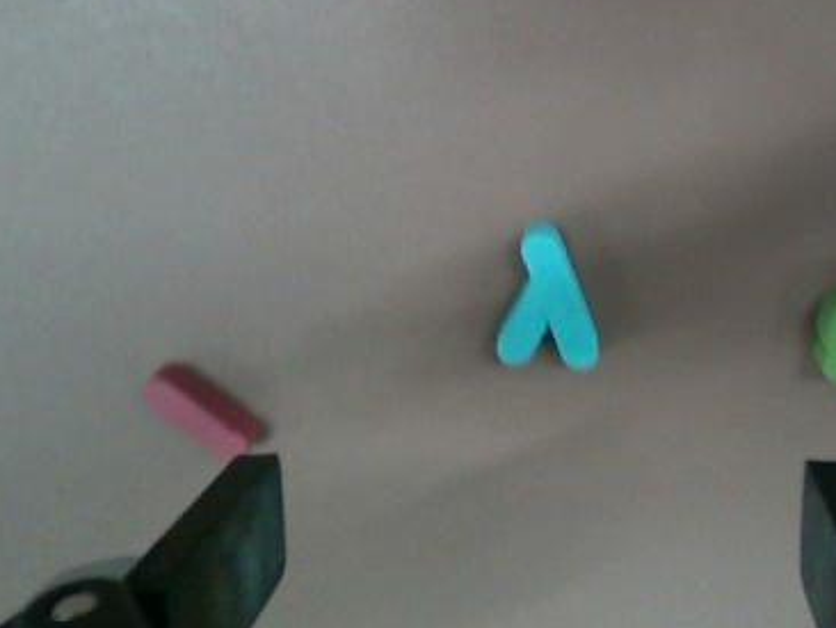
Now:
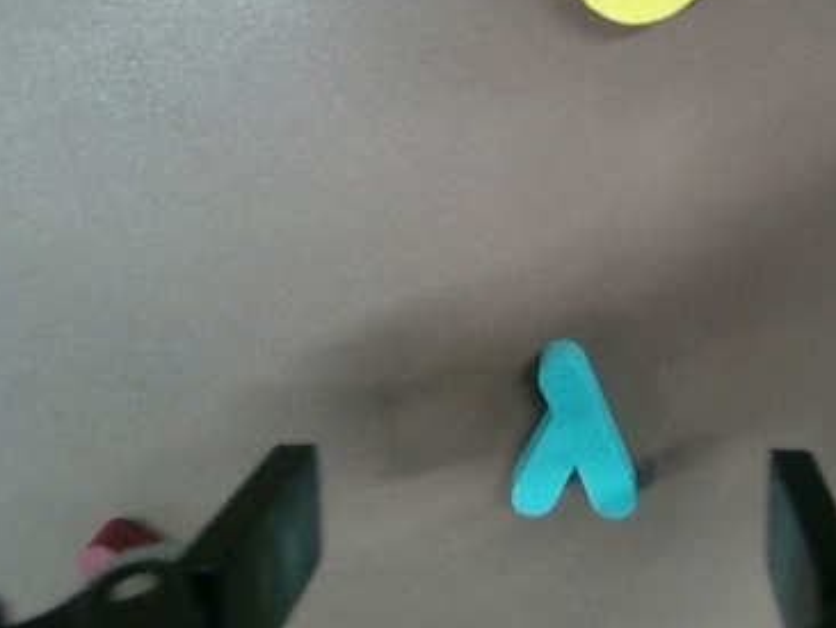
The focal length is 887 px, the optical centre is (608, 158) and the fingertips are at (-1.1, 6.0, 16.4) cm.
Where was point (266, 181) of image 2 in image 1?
[305, 84]
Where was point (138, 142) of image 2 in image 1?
[203, 52]
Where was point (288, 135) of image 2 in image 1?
[325, 47]
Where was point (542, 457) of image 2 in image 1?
[521, 316]
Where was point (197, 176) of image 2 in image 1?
[250, 79]
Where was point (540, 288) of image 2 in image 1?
[524, 178]
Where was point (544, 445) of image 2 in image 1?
[523, 307]
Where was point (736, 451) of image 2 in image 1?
[680, 318]
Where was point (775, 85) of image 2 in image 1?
[717, 18]
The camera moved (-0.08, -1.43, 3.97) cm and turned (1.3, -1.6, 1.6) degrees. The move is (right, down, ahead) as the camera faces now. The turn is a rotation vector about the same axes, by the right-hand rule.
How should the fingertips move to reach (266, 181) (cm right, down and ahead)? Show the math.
In image 1: (305, 84)
Lens distortion: small
With the camera's turn undone = (305, 84) rotated by (-1.3, 1.6, -1.6) degrees = (331, 113)
Disparity in y = 113 - 181 = -68 px
Pixels from centre = 113 - 158 = -45 px
Depth = (focal length * move down - pixels from centre * move ahead) / disparity = (887 * (-1.43) - (-45) * 3.97) / (-68) = (-1268.41 - (-178.65)) / (-68) = -1089.76 / (-68) = 16.0 cm
Right of the camera = (x - centre x) * depth / focal length = (266 - 608) * 16.0 / 887 = -6.2 cm
Down from the camera = (y - centre y) * depth / focal length = (181 - 158) * 16.0 / 887 = 0.4 cm
From the fingertips = (right, down, depth) - fingertips = (-6.2, 0.4, 16.0) - (-1.1, 6.0, 16.4) = (-5.1, -5.6, -0.4) cm
Would closing now pinch that exact spot? no
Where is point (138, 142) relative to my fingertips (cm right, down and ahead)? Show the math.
In image 1: (203, 52)
Lens distortion: small
With the camera's turn undone = (203, 52) rotated by (-1.3, 1.6, -1.6) degrees = (231, 84)
Disparity in x = 231 - 138 = 93 px
Pixels from centre = 231 - 608 = -377 px
Depth = (focal length * move right - pixels from centre * move ahead) / disparity = (887 * (-0.08) - (-377) * 3.97) / 93 = (-70.96 - (-1496.69)) / 93 = 1425.73 / 93 = 15.3 cm
Right of the camera = (x - centre x) * depth / focal length = (138 - 608) * 15.3 / 887 = -8.1 cm
Down from the camera = (y - centre y) * depth / focal length = (142 - 158) * 15.3 / 887 = -0.3 cm
From the fingertips = (right, down, depth) - fingertips = (-8.1, -0.3, 15.3) - (-1.1, 6.0, 16.4) = (-7.0, -6.3, -1.1) cm
Would closing now pinch that exact spot? no
